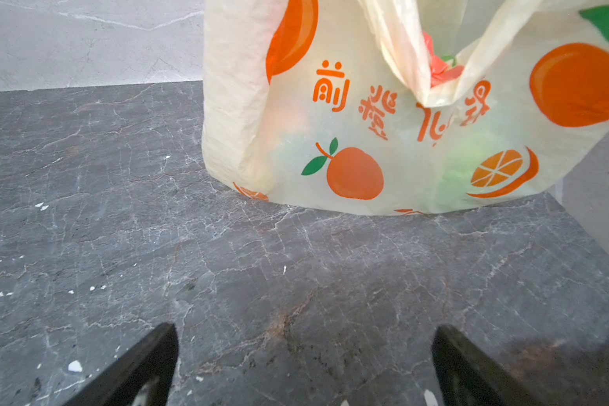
Moving forward 200 millimetres along where it's aimed, does the hand stay short of the plastic bag @ (360,117)? -> no
Compute the lateral displacement of the plastic bag @ (360,117) from the center of the fingertips. Roughly is fine. Spell it out. -> thirty-seven millimetres right
